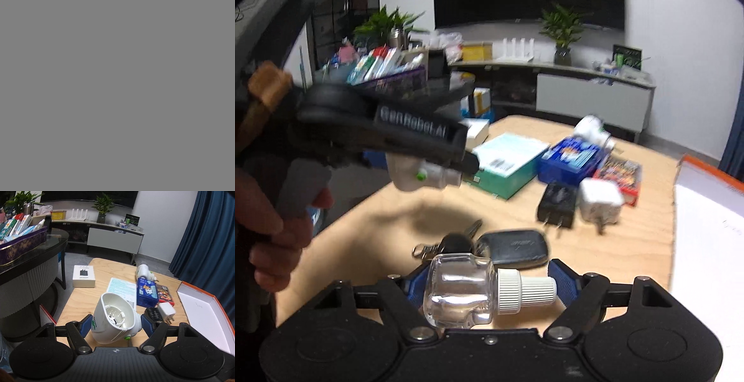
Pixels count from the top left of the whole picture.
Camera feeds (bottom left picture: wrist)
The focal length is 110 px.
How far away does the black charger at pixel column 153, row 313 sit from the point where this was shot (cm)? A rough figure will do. 22 cm
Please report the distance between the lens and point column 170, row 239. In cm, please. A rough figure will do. 146 cm
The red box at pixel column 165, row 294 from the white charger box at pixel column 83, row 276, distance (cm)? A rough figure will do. 23 cm
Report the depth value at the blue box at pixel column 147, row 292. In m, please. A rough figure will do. 0.26 m
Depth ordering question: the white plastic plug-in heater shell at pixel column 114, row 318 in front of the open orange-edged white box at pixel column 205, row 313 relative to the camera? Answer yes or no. yes
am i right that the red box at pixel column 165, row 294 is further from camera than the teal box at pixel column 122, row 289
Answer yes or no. yes
